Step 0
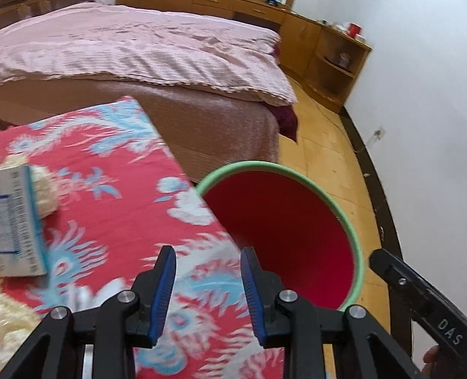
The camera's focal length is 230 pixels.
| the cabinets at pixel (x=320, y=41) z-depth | 79.2 in |
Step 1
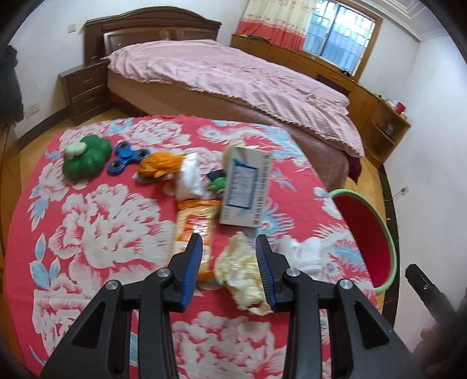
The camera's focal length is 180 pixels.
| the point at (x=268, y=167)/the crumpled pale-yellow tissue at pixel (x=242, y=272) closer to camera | the crumpled pale-yellow tissue at pixel (x=242, y=272) |
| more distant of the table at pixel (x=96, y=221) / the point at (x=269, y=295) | the table at pixel (x=96, y=221) |
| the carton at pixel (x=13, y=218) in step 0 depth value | 4.6 in |
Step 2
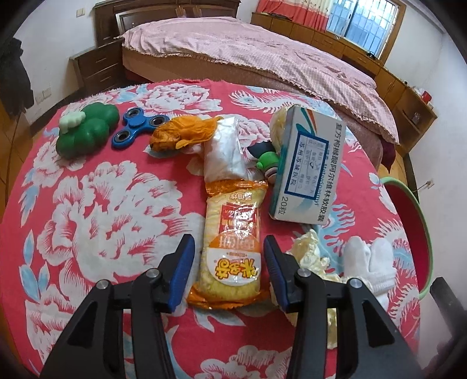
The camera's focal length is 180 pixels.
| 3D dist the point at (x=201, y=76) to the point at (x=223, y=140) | 33.0 in |
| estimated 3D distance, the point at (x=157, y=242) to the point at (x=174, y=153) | 3.5 in |
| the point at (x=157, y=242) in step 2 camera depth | 4.8 in |
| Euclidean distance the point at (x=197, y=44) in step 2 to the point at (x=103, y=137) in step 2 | 36.7 in |
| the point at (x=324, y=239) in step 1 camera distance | 9.0 in |
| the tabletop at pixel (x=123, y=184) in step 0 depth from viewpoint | 8.9 in |
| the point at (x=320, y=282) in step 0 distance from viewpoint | 13.3 in |
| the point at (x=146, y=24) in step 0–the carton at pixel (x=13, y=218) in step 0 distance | 57.6 in |
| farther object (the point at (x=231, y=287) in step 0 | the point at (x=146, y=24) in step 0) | the point at (x=146, y=24) in step 0 |
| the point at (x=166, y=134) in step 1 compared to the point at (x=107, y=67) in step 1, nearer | the point at (x=166, y=134) in step 1 |
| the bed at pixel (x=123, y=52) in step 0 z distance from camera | 25.1 in |
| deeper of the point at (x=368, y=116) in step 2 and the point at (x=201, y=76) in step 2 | the point at (x=201, y=76) in step 2 |
